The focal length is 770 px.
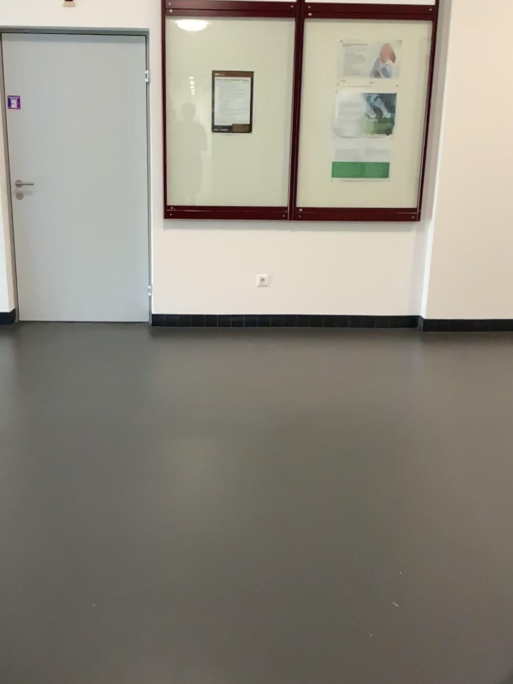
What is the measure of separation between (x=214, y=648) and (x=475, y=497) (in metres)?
1.40

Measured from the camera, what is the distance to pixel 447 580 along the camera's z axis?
254 cm

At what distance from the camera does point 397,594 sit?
2449 millimetres

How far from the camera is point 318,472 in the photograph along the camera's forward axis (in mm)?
3304

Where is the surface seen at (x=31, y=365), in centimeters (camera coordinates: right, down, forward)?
(-136, 14, 457)

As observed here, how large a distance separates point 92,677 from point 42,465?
138 cm

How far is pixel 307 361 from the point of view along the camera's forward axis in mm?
4874

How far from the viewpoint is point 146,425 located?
12.3 feet

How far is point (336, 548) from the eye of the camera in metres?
2.71

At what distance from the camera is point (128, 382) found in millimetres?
4336

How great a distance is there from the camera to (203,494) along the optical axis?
307 cm

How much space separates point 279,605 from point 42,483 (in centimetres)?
121

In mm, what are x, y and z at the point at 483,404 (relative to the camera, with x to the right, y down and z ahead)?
(1215, 337, 4166)

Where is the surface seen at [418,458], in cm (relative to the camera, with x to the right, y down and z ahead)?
(73, 52, 347)

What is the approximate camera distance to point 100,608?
2304 millimetres
